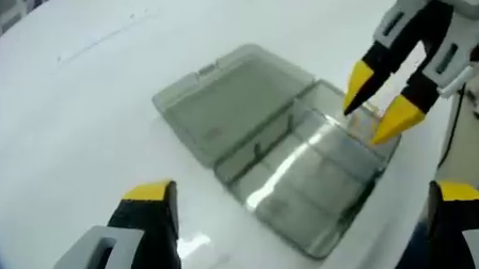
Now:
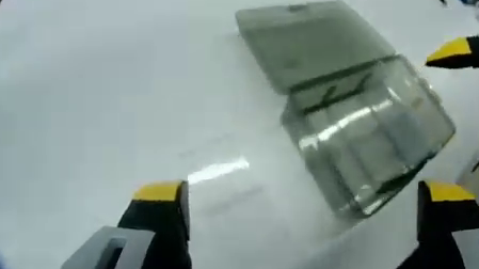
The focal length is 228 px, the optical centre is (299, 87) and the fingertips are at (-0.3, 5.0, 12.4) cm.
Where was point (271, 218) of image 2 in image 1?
out of view
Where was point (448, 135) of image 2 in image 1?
[393, 145]
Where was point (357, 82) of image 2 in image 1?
[285, 123]
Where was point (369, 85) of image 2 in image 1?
[298, 122]
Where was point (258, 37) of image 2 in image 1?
[180, 113]
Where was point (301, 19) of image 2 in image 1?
[216, 78]
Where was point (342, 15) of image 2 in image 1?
[255, 58]
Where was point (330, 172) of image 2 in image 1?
[285, 221]
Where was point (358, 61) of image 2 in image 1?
[277, 105]
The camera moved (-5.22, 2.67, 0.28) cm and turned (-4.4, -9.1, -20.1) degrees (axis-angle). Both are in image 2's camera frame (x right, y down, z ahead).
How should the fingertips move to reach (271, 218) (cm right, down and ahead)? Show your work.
Same point in image 1: out of view, so can't triangulate
Depth ≈ 16.1 cm
Right of the camera ≈ -2.3 cm
Down from the camera ≈ 10.6 cm
From the fingertips = (right, down, depth) − fingertips = (-2.3, 10.6, 16.1) − (-0.3, 5.0, 12.4) = (-2.0, 5.6, 3.7) cm
Would closing now pinch that exact spot? no
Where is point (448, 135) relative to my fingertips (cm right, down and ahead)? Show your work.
Same point in image 1: (393, 145)
Lens distortion: too large to triangulate
Depth ≈ 21.3 cm
Right of the camera ≈ 16.9 cm
Down from the camera ≈ 5.4 cm
From the fingertips = (right, down, depth) − fingertips = (16.9, 5.4, 21.3) − (-0.3, 5.0, 12.4) = (17.2, 0.4, 8.9) cm
Would closing now pinch that exact spot? no
